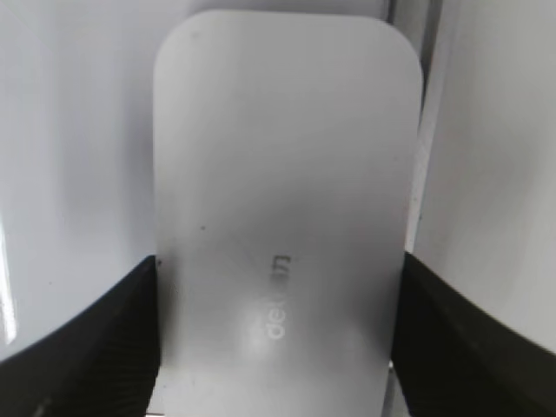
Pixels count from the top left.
1. Of the surface at x=148, y=157 and the eraser at x=283, y=175, which lies nearer to the camera? Tell me briefly.
It looks like the eraser at x=283, y=175 is nearer.
2. Taking 290 mm as the threshold, is the surface at x=131, y=56 beyond it from the camera? (yes/no)
no
3. Okay, the surface at x=216, y=362 versus the surface at x=3, y=66: which one's closer to the camera? Tell me briefly.
I'd say the surface at x=216, y=362.
4. I want to know how far the surface at x=500, y=228 is from the camera. Tell me briefly.
The camera is 144 mm from the surface at x=500, y=228.
5. the depth at the surface at x=531, y=182? Tell me briefly.
Roughly 139 mm.
6. depth of the surface at x=19, y=33
Tell me briefly.
Estimated at 127 mm.
